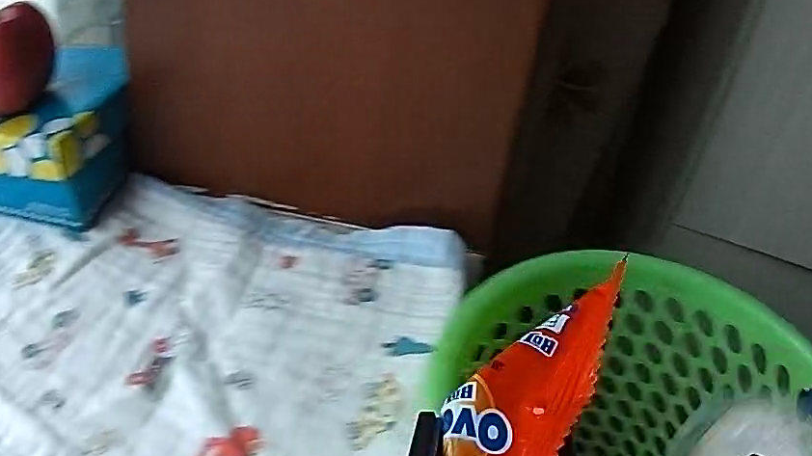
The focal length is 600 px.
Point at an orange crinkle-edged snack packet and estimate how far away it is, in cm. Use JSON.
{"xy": [523, 433], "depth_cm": 10.7}
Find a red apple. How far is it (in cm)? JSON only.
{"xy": [6, 70], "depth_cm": 31.0}
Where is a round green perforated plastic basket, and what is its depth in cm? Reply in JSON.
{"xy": [720, 347], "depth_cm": 39.5}
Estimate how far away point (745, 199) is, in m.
0.630
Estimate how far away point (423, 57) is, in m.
0.351
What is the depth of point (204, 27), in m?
0.346
